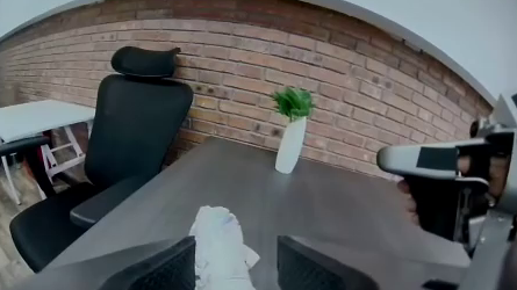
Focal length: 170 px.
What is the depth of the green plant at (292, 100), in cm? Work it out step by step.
Real span ≈ 9.7 cm
Endpoints: (288, 87), (298, 117)
Apparent span = √((298 − 288)² + (117 − 87)²) = 32 px
Distance = focal length × real span ÷ apparent span = 170 × 9.7 ÷ 32 = 51.5 cm
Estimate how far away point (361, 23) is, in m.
0.574
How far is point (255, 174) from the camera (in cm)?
55.3
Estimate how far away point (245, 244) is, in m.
0.289
